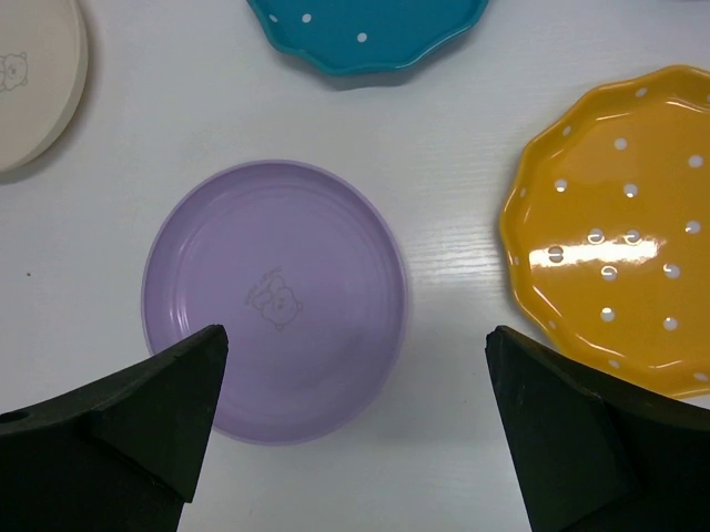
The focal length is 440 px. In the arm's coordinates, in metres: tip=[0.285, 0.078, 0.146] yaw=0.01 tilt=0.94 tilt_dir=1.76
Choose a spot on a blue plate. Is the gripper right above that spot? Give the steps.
Blue plate: at (344, 36)
Going straight down, the gripper lands at: (409, 317)
Gap right in the image: about -0.044 m
Gap up in the image: about 0.203 m
Image right, in the arm's axes = (cos(yaw), sin(yaw)) = (cos(0.01), sin(0.01)) = (1.000, 0.010)
Image up, in the arm's axes = (-sin(yaw), cos(yaw)) = (-0.010, 1.000)
Move = gap right * image right + gap up * image up = -0.044 * (1.000, 0.010) + 0.203 * (-0.010, 1.000) = (-0.046, 0.203) m
New position = tip + move = (0.285, 0.078) + (-0.046, 0.203) = (0.239, 0.281) m
Distance to move = sqrt((-0.046)^2 + 0.203^2) = 0.208 m
Lined up (within 0.02 m)? 0.208 >= 0.02, so no
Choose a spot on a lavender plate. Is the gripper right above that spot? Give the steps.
Lavender plate: at (274, 252)
Going straight down, the gripper lands at: (409, 317)
Gap right in the image: about -0.100 m
Gap up in the image: about 0.048 m
Image right, in the arm's axes = (cos(yaw), sin(yaw)) = (cos(0.01), sin(0.01)) = (1.000, 0.010)
Image up, in the arm's axes = (-sin(yaw), cos(yaw)) = (-0.010, 1.000)
Move = gap right * image right + gap up * image up = -0.100 * (1.000, 0.010) + 0.048 * (-0.010, 1.000) = (-0.100, 0.047) m
New position = tip + move = (0.285, 0.078) + (-0.100, 0.047) = (0.185, 0.125) m
Distance to move = sqrt((-0.100)^2 + 0.047^2) = 0.110 m
Lined up (within 0.02 m)? 0.110 >= 0.02, so no
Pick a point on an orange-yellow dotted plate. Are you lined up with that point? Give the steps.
Orange-yellow dotted plate: at (605, 218)
Going straight down, the gripper lands at: (409, 317)
Gap right in the image: about 0.125 m
Gap up in the image: about 0.062 m
Image right, in the arm's axes = (cos(yaw), sin(yaw)) = (cos(0.01), sin(0.01)) = (1.000, 0.010)
Image up, in the arm's axes = (-sin(yaw), cos(yaw)) = (-0.010, 1.000)
Move = gap right * image right + gap up * image up = 0.125 * (1.000, 0.010) + 0.062 * (-0.010, 1.000) = (0.124, 0.063) m
New position = tip + move = (0.285, 0.078) + (0.124, 0.063) = (0.409, 0.141) m
Distance to move = sqrt(0.124^2 + 0.063^2) = 0.139 m
Lined up (within 0.02 m)? 0.139 >= 0.02, so no
